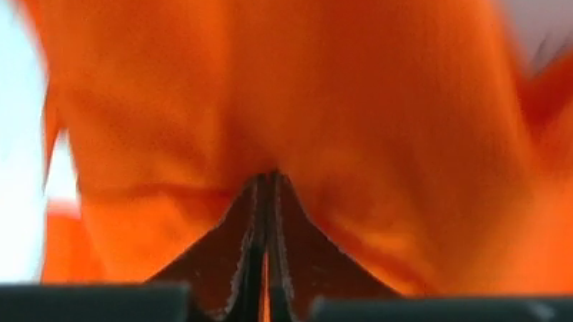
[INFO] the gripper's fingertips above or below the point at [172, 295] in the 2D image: above
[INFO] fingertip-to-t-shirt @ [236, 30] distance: 44 millimetres
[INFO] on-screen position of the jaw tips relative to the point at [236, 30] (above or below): below
